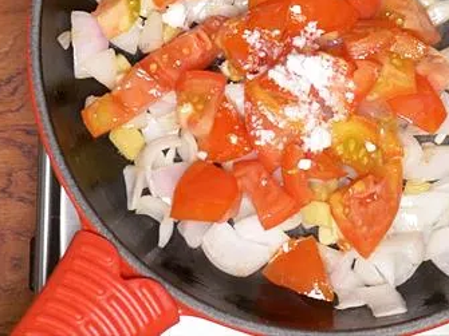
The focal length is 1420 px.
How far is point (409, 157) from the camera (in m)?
0.620
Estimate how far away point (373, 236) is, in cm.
60.1
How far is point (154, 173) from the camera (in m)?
0.613
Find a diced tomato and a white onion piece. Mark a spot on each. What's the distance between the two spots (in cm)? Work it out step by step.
Diced tomato: at (367, 206), depth: about 59.9 cm
White onion piece: at (233, 250), depth: about 61.5 cm
Gap in the image plane: about 6.1 cm
Depth gap = 61.5 - 59.9 = 1.6 cm
Distance = sqrt(gap in the image plane^2 + depth gap^2) = sqrt(6.1^2 + 1.6^2) = 6.3 cm
